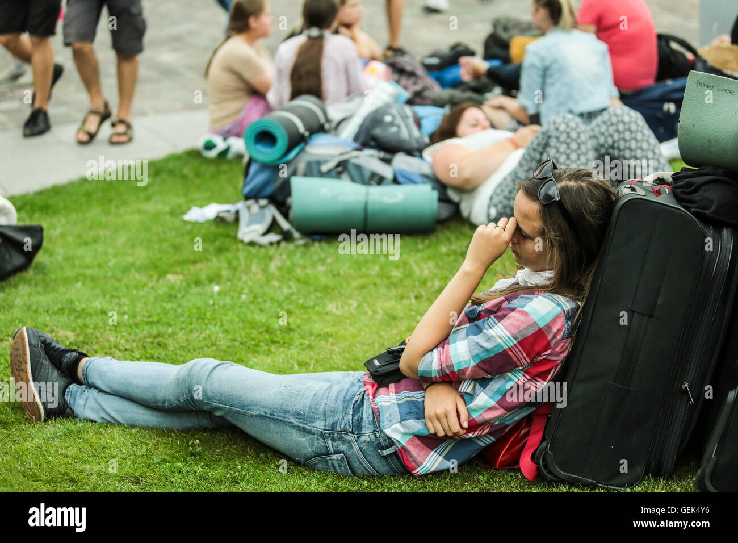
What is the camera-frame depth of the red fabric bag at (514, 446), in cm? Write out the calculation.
Edges: (549, 402), (531, 480)
Real span parallel to the image plane ≈ 27.7 cm
Span in the image = √((549 − 531)² + (480 − 402)²) = 80 px
Focal length ≈ 740 px
Depth = focal length × real span ÷ span in the image = 740 × 27.7 ÷ 80 = 256.2 cm
